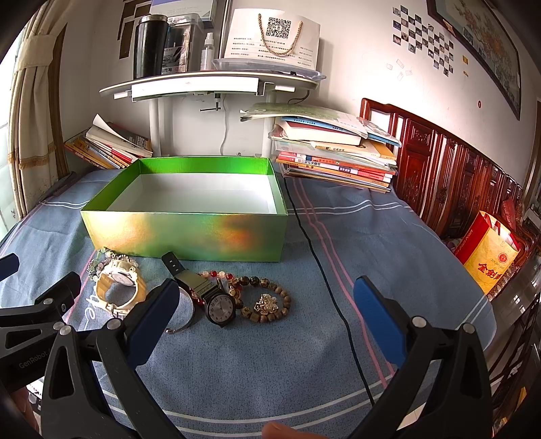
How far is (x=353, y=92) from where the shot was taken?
0.565 metres

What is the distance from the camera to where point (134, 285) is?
0.194 metres

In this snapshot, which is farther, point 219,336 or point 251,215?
point 251,215

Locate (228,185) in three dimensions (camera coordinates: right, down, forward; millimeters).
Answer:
(-77, -68, 401)

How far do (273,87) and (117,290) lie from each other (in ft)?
1.353

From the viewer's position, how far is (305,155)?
16.72 inches

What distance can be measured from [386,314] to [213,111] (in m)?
0.654

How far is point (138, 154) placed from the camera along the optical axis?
0.466 metres

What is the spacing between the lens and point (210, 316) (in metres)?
0.169

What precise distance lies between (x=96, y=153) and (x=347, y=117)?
68.1 centimetres

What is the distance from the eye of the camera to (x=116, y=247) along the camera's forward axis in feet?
0.740

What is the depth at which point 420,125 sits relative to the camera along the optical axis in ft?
2.012

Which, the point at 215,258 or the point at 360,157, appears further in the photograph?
the point at 360,157

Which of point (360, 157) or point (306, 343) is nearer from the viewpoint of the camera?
point (306, 343)

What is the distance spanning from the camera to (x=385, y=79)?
534 mm

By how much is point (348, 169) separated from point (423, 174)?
1.853ft

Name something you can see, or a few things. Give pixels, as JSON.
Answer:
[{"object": "thin black cable", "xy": [322, 270]}]

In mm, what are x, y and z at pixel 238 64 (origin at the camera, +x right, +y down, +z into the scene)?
(-57, -305, 324)
